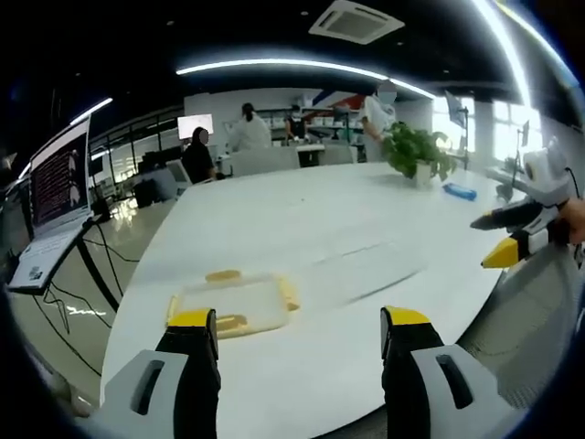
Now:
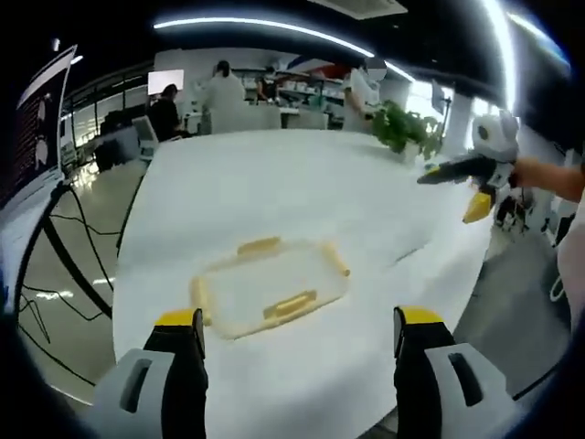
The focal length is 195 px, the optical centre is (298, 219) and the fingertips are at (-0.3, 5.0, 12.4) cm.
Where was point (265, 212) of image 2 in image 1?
[261, 246]
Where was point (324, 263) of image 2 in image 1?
[278, 296]
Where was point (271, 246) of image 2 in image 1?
[235, 278]
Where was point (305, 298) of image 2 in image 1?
[234, 321]
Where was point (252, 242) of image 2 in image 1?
[217, 273]
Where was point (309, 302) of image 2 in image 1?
[240, 325]
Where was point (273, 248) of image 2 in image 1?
[238, 279]
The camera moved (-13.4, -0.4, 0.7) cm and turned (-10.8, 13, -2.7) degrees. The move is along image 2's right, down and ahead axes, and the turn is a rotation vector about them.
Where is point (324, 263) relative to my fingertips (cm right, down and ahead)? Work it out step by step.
In image 1: (278, 296)
Lens distortion: small
With the camera's turn undone = (278, 296) rotated by (10.8, -13, 2.7) degrees = (231, 257)
Disparity in x = 231 - 324 = -93 px
Pixels from centre = 231 - 298 = -67 px
Depth = (focal length * move right - pixels from centre * move ahead) / disparity = (195 * (-13.4) - (-67) * 0.7) / (-93) = (-2613 - (-46.9)) / (-93) = -2566.1 / (-93) = 27.6 cm
Right of the camera ≈ 3.7 cm
Down from the camera ≈ 6.4 cm
From the fingertips = (right, down, depth) - fingertips = (3.7, 6.4, 27.6) - (-0.3, 5.0, 12.4) = (4.0, 1.4, 15.2) cm
Between the fingers? no
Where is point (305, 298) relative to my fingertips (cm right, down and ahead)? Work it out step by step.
In image 1: (234, 321)
Lens distortion: too large to triangulate
Depth ≈ 18.9 cm
Right of the camera ≈ 0.7 cm
Down from the camera ≈ 8.1 cm
From the fingertips = (right, down, depth) - fingertips = (0.7, 8.1, 18.9) - (-0.3, 5.0, 12.4) = (1.0, 3.1, 6.5) cm
Between the fingers? no
